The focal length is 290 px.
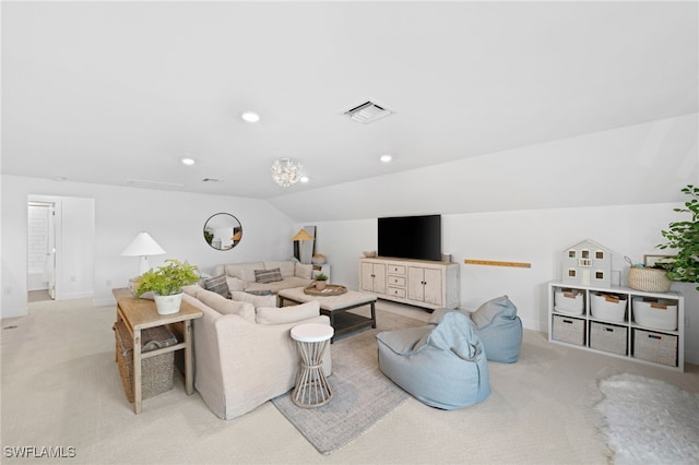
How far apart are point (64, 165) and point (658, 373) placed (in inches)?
295

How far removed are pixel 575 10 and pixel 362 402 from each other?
2783 millimetres

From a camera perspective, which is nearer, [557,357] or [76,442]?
[76,442]

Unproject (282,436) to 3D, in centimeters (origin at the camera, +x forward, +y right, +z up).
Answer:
(204, -47, -141)

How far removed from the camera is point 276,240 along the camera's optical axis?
7.91 metres

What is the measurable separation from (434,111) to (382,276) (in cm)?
371

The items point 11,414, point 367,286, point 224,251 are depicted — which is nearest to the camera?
point 11,414

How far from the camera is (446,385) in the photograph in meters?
2.33

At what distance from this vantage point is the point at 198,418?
223 cm

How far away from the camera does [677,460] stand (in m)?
1.81

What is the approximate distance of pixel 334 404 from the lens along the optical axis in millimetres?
2393

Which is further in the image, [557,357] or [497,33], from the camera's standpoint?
[557,357]

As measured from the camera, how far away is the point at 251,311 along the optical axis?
246 centimetres

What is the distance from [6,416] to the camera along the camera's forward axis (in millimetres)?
2248

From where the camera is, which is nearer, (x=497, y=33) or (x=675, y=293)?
(x=497, y=33)

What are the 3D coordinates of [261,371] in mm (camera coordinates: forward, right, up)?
(2395, -714, -1132)

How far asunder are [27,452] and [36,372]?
1.48m

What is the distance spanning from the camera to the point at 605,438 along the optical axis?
200 centimetres

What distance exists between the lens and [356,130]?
285 centimetres

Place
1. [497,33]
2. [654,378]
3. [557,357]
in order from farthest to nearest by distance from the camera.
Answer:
[557,357] → [654,378] → [497,33]

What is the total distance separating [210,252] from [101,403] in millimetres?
4600

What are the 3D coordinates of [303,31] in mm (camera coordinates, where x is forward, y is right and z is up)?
(1440, -227, 985)

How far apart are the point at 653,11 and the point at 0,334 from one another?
7.14 metres
